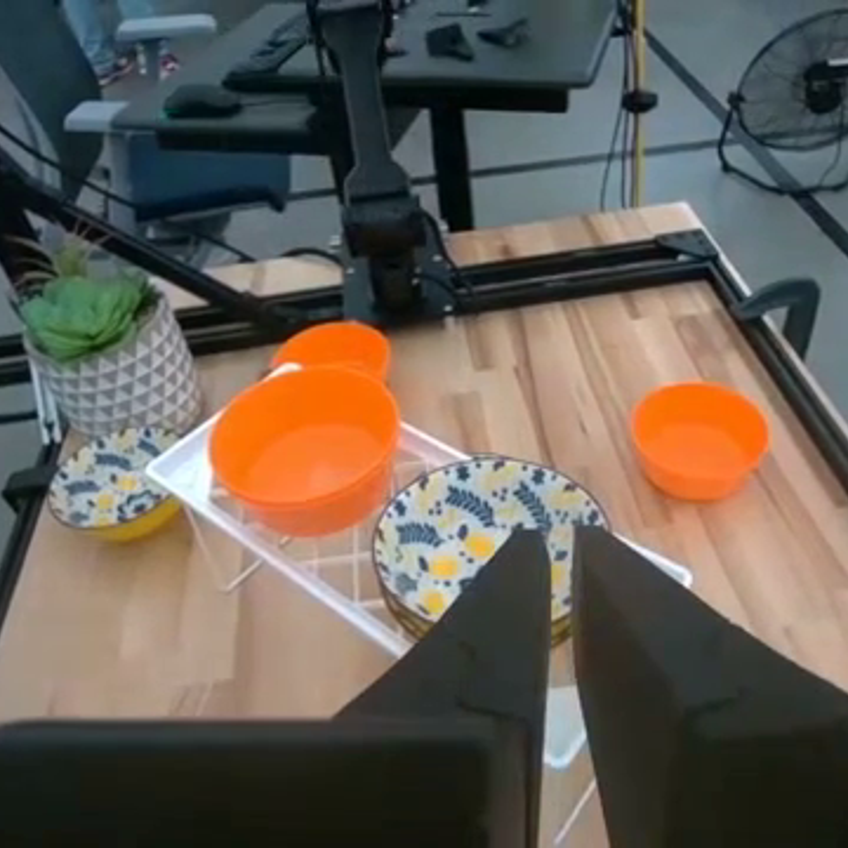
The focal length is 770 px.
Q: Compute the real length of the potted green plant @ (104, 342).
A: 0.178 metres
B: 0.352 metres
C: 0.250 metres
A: A
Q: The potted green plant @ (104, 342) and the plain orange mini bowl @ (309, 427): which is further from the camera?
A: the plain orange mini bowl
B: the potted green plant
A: B
